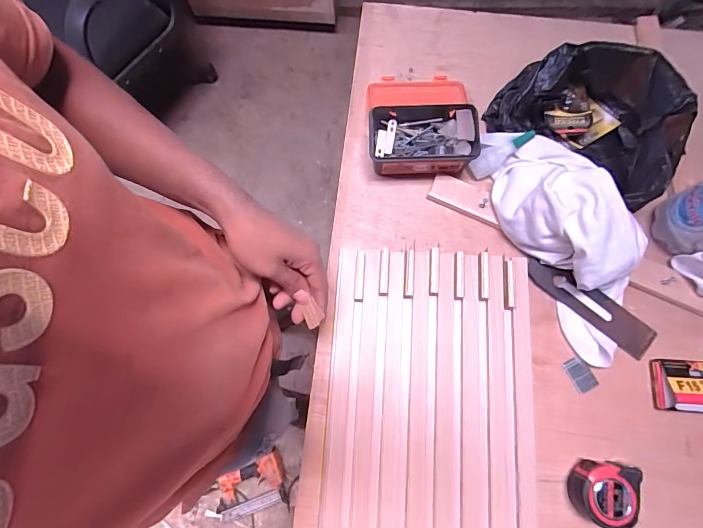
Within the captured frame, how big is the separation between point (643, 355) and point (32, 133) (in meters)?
0.65

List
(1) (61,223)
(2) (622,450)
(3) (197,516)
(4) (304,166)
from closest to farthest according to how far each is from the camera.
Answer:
(1) (61,223), (2) (622,450), (3) (197,516), (4) (304,166)

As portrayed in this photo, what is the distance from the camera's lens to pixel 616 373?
0.51 metres

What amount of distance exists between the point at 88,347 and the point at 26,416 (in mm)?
41

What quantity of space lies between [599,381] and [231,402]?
45.3 centimetres

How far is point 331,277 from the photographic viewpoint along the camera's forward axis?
550mm

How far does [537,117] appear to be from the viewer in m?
0.58

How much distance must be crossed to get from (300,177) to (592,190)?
3.932 feet

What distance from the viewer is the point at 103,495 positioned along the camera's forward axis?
0.22m

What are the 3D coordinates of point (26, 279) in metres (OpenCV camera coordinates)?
(-0.145, 0.007, 0.175)

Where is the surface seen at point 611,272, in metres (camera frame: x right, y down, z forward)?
(0.307, 0.010, 0.465)

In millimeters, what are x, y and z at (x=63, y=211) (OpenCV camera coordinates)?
(-141, -26, 192)

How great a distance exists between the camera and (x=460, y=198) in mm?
555

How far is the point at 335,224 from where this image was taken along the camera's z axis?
556 mm

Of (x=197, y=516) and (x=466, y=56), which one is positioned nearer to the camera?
(x=466, y=56)

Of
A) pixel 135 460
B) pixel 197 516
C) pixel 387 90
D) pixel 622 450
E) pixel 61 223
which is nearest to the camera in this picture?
pixel 61 223

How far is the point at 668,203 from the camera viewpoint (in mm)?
521

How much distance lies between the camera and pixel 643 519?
466mm

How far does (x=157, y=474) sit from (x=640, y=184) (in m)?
0.59

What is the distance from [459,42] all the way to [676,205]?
379 millimetres

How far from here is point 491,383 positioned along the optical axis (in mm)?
496

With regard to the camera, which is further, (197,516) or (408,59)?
(197,516)
